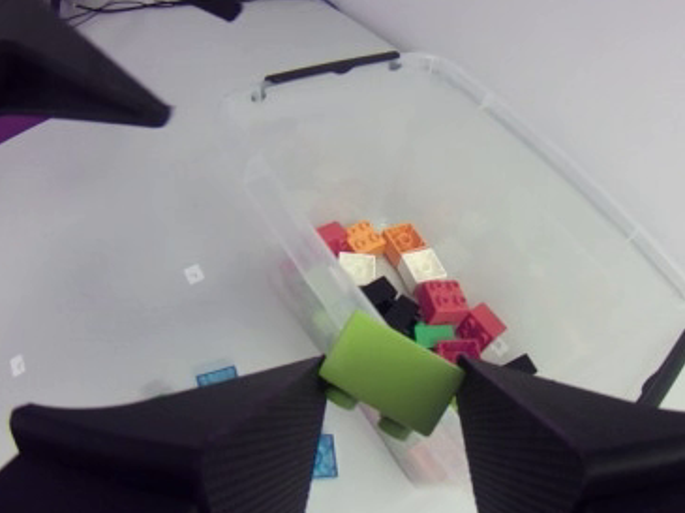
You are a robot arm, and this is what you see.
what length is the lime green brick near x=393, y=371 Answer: 1.2 inches
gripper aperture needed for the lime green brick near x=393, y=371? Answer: 0.8 inches
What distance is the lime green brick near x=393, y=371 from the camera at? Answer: 3.9 inches
